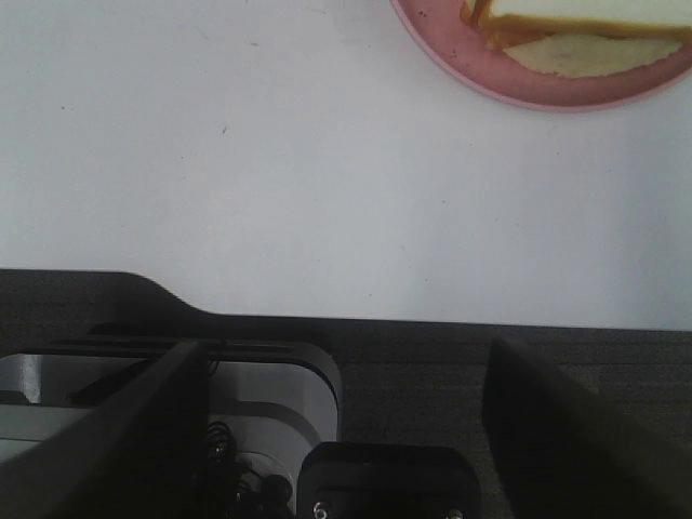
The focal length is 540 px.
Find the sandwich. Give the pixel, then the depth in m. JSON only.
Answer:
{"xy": [584, 16], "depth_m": 0.261}

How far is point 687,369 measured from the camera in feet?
3.868

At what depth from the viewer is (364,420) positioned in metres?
1.238

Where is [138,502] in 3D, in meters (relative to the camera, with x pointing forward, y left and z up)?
(0.082, 0.031, -0.040)

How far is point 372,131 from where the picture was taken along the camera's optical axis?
0.318m

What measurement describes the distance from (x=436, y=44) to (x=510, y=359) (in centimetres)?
24.1

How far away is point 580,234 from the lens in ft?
1.026

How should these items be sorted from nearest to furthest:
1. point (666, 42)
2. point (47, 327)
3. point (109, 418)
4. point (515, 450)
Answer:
point (109, 418) → point (515, 450) → point (666, 42) → point (47, 327)

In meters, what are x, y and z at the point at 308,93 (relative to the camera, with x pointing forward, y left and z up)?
(0.319, 0.022, 0.086)

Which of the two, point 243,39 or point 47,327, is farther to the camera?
point 47,327

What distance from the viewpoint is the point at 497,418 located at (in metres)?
0.112

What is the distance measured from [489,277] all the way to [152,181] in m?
0.208

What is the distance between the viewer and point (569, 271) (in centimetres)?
31.4

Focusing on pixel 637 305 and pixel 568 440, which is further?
pixel 637 305

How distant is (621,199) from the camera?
1.019 feet

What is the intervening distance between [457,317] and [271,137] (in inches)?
6.03

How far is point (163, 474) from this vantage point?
3.66 inches

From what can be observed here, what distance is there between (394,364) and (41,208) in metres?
0.997
